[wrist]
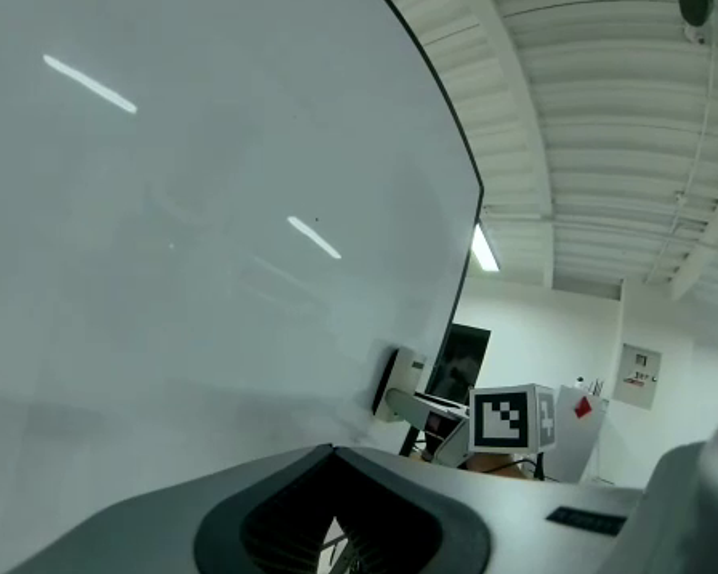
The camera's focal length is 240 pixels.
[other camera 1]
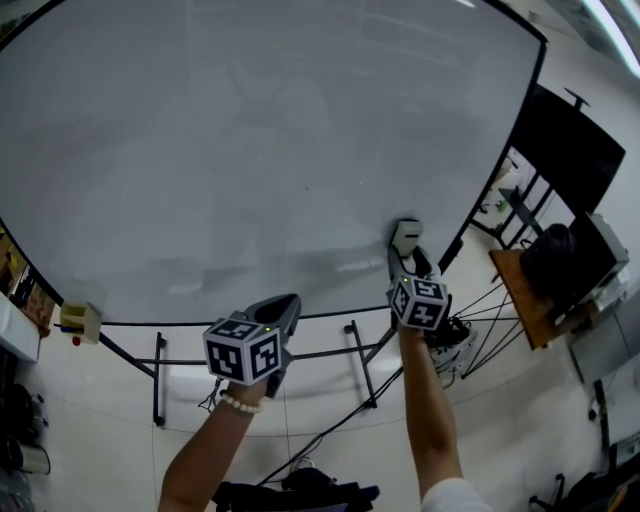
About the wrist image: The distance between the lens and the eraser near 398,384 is 0.330 metres.
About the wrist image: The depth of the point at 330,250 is 0.249 metres.
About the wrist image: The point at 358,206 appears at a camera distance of 0.272 metres.
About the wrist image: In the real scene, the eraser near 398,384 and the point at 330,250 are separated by 0.212 metres, point to point.
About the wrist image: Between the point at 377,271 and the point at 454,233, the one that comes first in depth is the point at 377,271.
